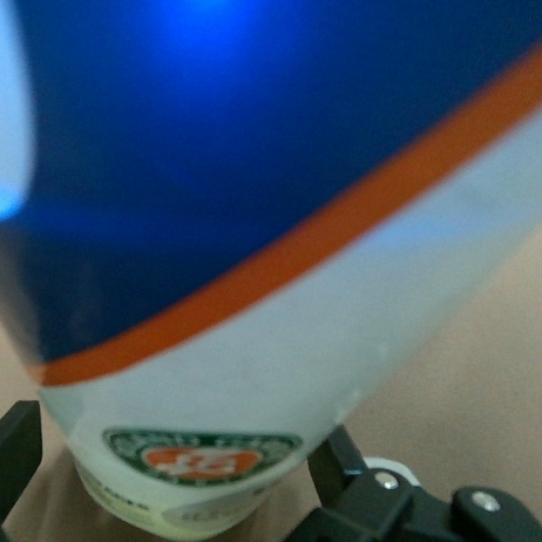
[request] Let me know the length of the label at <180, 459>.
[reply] 4.2 cm
